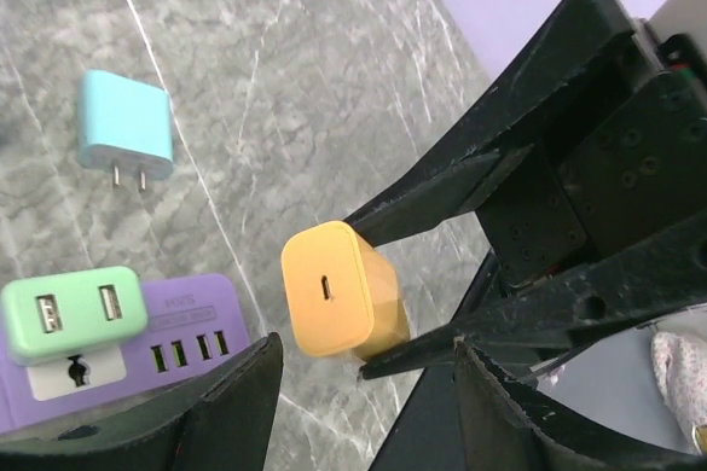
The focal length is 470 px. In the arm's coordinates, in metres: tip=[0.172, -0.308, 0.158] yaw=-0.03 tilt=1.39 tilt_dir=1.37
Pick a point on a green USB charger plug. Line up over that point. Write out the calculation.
Green USB charger plug: pixel (76, 313)
Where the gripper would land: (366, 349)
Offset right in the image ≈ -0.070 m
Offset up in the image ≈ 0.012 m
Image right, in the arm's axes = (cos(yaw), sin(yaw)) = (cos(-0.03), sin(-0.03)) = (1.000, -0.030)
Image up, in the arm's axes = (-sin(yaw), cos(yaw)) = (0.030, 1.000)
Move = offset right * image right + offset up * image up = -0.070 * (1.000, -0.030) + 0.012 * (0.030, 1.000) = (-0.070, 0.014) m
Goal = tip + move = (0.172, -0.308) + (-0.070, 0.014) = (0.102, -0.294) m
Length of the move = sqrt((-0.070)^2 + 0.014^2) = 0.071 m
Lined up before the move (within 0.02 m)? 0.071 >= 0.02, so no
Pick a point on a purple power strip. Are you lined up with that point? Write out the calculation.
Purple power strip: pixel (195, 313)
Where the gripper would land: (366, 349)
Offset right in the image ≈ -0.016 m
Offset up in the image ≈ 0.042 m
Image right, in the arm's axes = (cos(yaw), sin(yaw)) = (cos(-0.03), sin(-0.03)) = (1.000, -0.030)
Image up, in the arm's axes = (-sin(yaw), cos(yaw)) = (0.030, 1.000)
Move = offset right * image right + offset up * image up = -0.016 * (1.000, -0.030) + 0.042 * (0.030, 1.000) = (-0.015, 0.042) m
Goal = tip + move = (0.172, -0.308) + (-0.015, 0.042) = (0.157, -0.266) m
Length of the move = sqrt((-0.015)^2 + 0.042^2) = 0.045 m
Lined up (within 0.02 m)? 0.045 >= 0.02, so no
